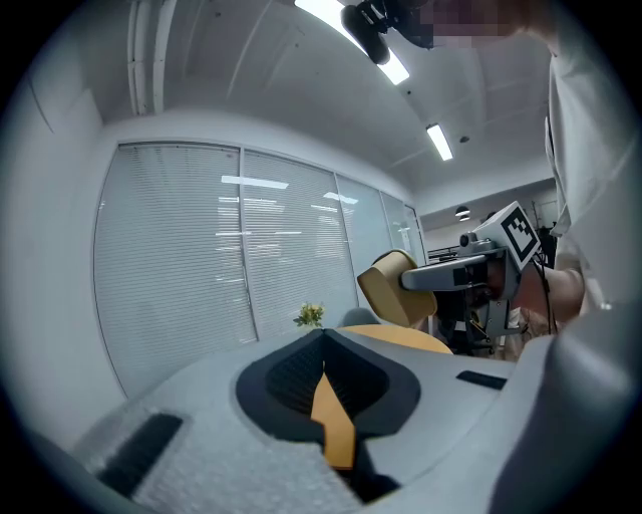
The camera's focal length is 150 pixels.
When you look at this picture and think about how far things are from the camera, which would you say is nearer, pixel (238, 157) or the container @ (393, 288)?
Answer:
container @ (393, 288)
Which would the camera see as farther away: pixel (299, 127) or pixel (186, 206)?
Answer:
pixel (299, 127)
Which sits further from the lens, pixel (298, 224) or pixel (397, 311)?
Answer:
pixel (298, 224)
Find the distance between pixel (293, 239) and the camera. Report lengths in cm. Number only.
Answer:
124.6
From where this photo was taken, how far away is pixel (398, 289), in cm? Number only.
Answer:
17.5
